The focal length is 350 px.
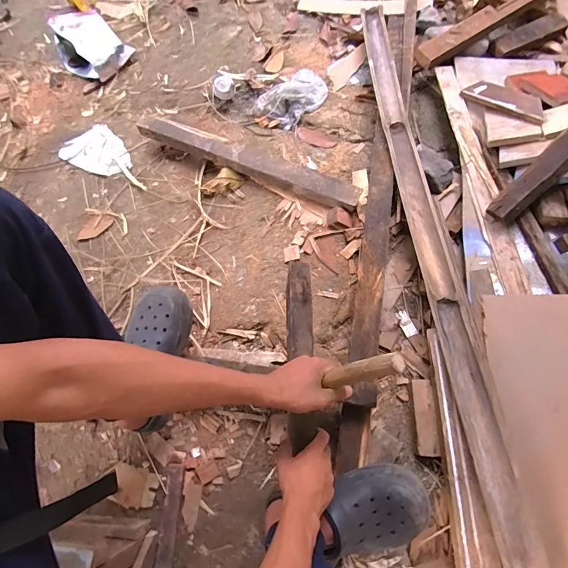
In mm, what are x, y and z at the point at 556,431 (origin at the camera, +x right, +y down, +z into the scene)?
(473, 255, 614)

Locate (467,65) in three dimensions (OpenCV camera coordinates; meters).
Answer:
(0.559, -0.663, 1.075)

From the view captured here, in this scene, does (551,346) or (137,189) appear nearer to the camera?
(551,346)

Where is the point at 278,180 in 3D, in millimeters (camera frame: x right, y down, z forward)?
(-14, -275, 937)

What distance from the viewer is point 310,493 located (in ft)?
1.558

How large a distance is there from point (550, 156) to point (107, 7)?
4.977 feet

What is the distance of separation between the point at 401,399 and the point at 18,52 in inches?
64.91

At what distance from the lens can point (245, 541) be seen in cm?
66.8

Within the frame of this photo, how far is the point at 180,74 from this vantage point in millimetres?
1186

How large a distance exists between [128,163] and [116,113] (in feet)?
0.671

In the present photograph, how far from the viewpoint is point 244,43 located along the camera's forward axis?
122.8 centimetres

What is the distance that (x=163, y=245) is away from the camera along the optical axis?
0.917m

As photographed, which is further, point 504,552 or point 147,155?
point 147,155

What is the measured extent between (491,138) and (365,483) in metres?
0.852

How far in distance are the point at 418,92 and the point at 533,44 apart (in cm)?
40.7

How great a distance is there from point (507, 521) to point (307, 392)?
16.60 inches

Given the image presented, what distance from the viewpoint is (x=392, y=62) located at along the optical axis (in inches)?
41.13

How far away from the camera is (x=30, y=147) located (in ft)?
3.433

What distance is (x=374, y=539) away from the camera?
1.821 feet

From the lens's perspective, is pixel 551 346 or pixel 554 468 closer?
pixel 554 468

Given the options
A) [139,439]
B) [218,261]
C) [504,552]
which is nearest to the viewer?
[504,552]

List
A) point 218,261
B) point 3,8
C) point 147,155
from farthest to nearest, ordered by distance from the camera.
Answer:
point 3,8, point 147,155, point 218,261

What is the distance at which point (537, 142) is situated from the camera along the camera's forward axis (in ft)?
2.714
